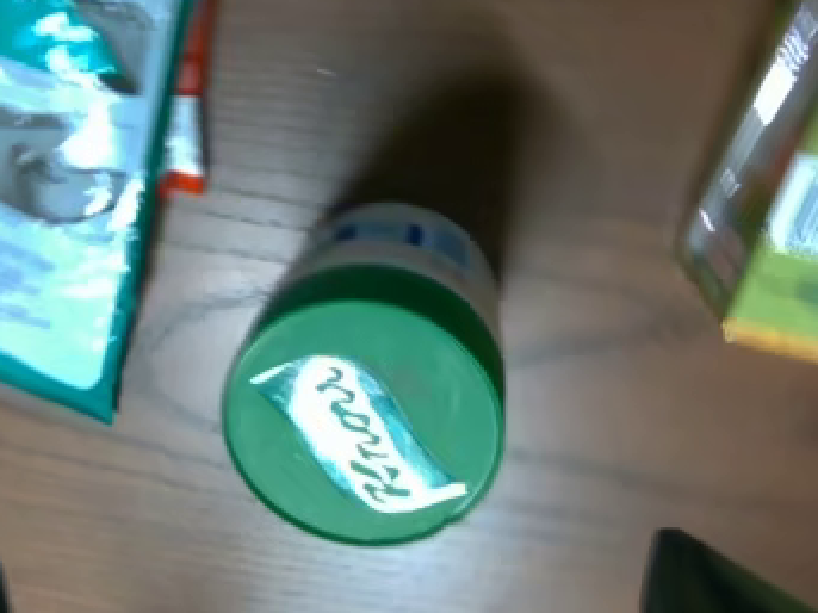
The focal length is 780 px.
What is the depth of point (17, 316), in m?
0.26
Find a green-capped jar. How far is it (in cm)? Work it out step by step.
Position in the image: (361, 399)
Edges: (232, 373), (502, 373)
Size in pixels = 502 - 232 = 270 px
Actual size ≈ 5.8 cm
Depth = focal length * actual size / size in pixels = 780 * 5.8 / 270 = 16.8 cm
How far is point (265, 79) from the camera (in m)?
0.23
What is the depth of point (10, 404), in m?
0.30
